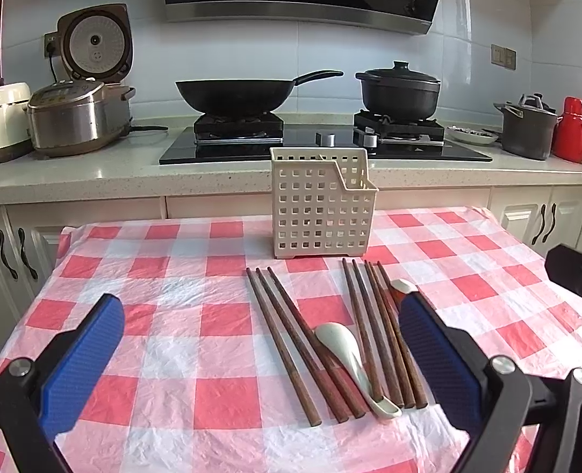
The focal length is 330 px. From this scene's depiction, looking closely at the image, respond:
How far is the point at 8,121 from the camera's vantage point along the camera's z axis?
0.632 metres

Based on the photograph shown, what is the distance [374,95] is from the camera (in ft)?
2.682

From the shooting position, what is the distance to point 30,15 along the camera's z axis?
28.72 inches

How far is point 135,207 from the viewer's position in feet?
1.874

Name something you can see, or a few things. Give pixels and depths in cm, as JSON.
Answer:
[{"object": "crinkly red-and-white checked plastic cloth", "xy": [210, 404], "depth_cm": 26.0}]

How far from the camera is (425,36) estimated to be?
105.5 centimetres

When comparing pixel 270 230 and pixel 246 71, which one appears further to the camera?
pixel 246 71

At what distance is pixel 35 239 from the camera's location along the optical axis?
0.562 meters

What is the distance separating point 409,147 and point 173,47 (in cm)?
81.8

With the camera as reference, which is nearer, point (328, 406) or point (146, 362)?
point (328, 406)

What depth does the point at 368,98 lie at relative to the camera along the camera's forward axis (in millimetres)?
843

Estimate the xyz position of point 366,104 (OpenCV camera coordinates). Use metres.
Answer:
(0.218, -0.367, 0.868)

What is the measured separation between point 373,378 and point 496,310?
215 mm

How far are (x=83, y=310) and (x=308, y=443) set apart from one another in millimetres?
304

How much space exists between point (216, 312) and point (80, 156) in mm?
601

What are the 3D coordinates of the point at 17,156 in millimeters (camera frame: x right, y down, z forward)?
(-782, -212, 693)

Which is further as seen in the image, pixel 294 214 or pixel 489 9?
pixel 489 9

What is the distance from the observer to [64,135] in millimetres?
643
